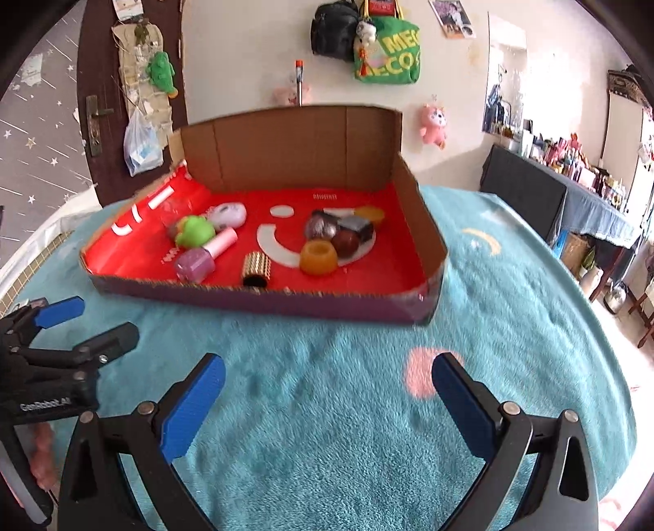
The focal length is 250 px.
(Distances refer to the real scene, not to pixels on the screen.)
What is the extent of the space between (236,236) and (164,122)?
3.973 ft

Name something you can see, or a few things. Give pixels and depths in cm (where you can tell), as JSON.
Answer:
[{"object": "orange ring", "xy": [318, 256]}, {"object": "dark door", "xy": [98, 122]}, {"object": "cardboard tray", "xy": [261, 300], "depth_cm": 17.5}, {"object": "studded gold tube", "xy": [255, 267], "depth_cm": 20.3}, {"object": "lilac disc", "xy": [228, 215], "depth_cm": 27.6}, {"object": "green toy", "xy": [194, 231], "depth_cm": 23.9}]

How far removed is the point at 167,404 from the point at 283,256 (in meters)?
0.20

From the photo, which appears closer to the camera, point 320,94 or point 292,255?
point 292,255

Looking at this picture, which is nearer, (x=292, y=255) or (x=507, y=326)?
(x=507, y=326)

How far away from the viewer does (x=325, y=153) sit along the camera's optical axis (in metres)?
0.34

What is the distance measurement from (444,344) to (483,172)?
5.227 feet

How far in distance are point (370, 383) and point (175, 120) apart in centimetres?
154.7

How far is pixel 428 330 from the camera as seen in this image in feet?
0.61

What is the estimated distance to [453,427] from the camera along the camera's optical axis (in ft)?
0.41

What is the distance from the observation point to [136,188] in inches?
32.32

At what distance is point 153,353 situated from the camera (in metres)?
0.17

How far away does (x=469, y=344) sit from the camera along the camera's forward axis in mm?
171

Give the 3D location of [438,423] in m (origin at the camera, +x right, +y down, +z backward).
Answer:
(0.070, 0.088, -0.129)

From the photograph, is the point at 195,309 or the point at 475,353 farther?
the point at 195,309

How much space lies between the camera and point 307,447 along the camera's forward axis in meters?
0.12

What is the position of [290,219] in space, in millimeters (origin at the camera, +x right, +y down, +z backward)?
(-48, -83, -312)

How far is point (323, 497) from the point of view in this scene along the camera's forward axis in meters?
0.10
